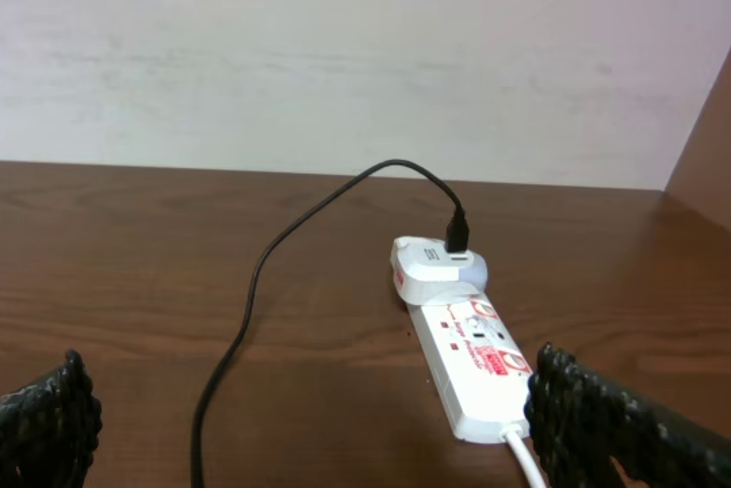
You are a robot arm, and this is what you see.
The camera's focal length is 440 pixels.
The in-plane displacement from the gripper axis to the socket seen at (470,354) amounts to 110 millimeters right and 119 millimeters down.
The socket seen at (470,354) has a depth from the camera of 293 millimeters.
